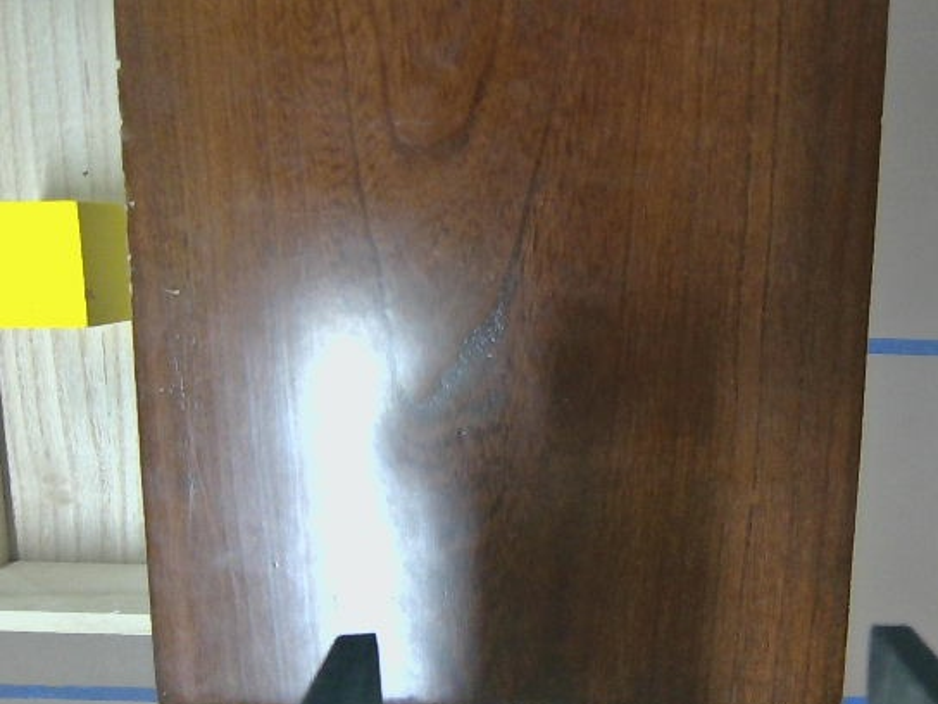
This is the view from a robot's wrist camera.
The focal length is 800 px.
fingertip-to-block at 52,264 distance: 277 mm
